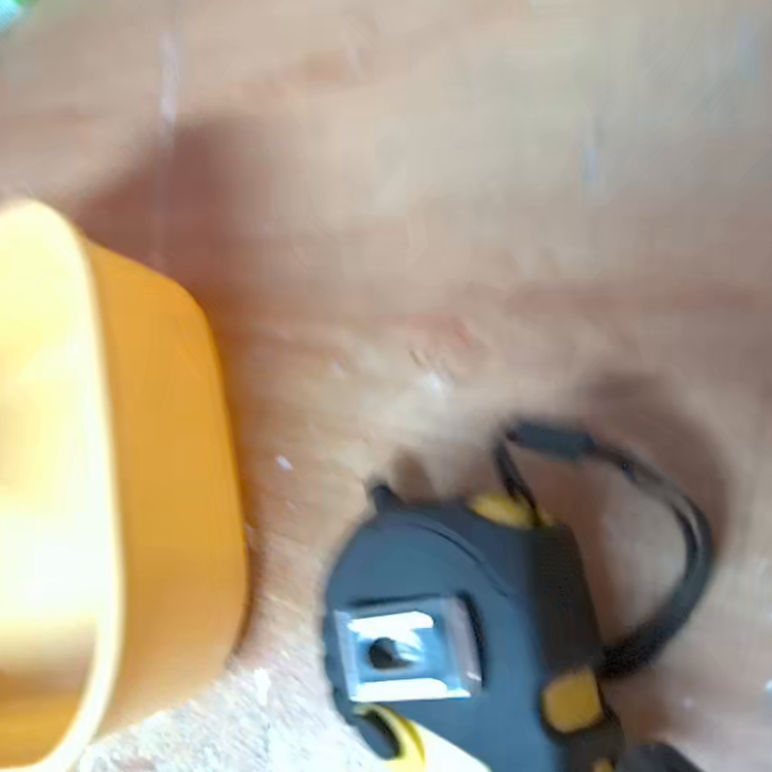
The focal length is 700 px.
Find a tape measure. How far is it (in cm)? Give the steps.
Pixel: (469, 656)
Edges: (343, 548), (631, 671)
Size in pixels = √((631 - 343)² + (671 - 548)²) = 313 px
Real size ≈ 7.1 cm
Depth = focal length × real size / size in pixels = 700 × 7.1 / 313 = 15.9 cm
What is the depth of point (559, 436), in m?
0.174
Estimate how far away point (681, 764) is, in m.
0.086
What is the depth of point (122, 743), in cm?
26.4
